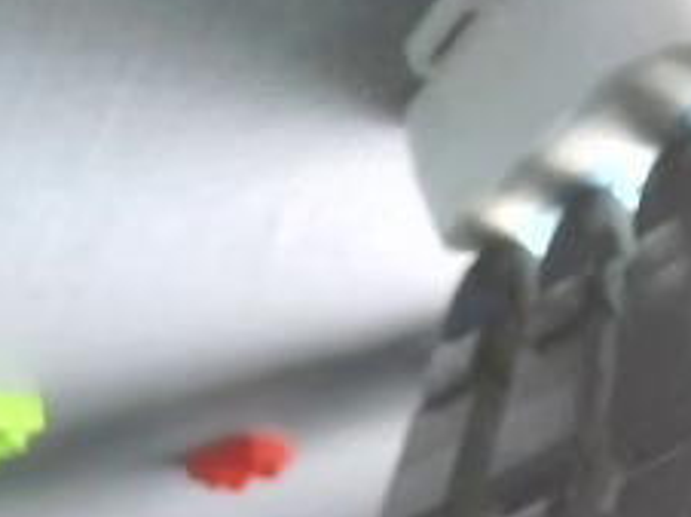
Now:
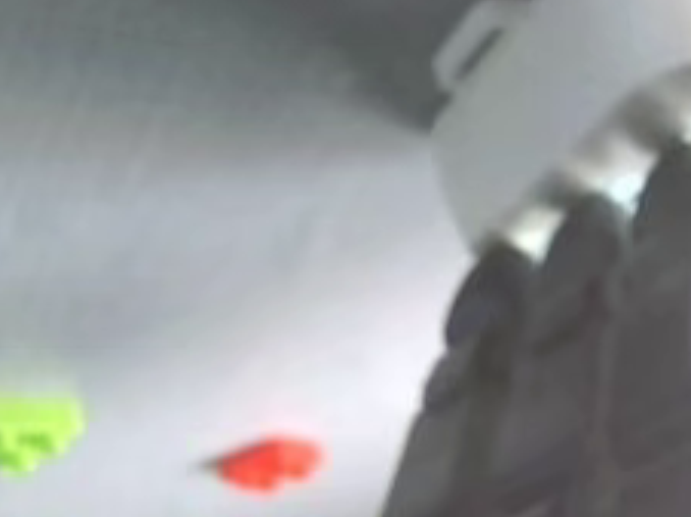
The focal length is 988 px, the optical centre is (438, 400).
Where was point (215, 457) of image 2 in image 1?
[182, 455]
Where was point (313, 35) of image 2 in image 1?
[280, 12]
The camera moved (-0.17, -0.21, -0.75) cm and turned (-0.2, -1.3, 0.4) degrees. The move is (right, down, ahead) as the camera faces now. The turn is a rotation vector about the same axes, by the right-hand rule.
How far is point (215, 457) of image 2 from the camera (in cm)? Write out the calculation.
In image 1: (182, 455)
Lens distortion: small
Corrected for the turn = (182, 455) rotated by (0.2, 1.3, -0.4) degrees = (206, 453)
Parallax in x = 206 − 215 = -9 px, too small to triangulate
Depth by eye ≈ 48.7 cm
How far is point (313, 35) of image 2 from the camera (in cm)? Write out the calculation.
In image 1: (280, 12)
Lens distortion: small
Corrected for the turn = (280, 12) rotated by (0.2, 1.3, -0.4) degrees = (300, 10)
Parallax in y = 10 − 35 = -25 px
Pixels from centre = 10 − 400 = -390 px
Depth = (focal length × move down − pixels from centre × move ahead) / parallax = (988 × (-0.21) − (-390) × (-0.75)) / (-25) = (-207.48 − 292.5) / (-25) = -499.98 / (-25) = 20.0 cm
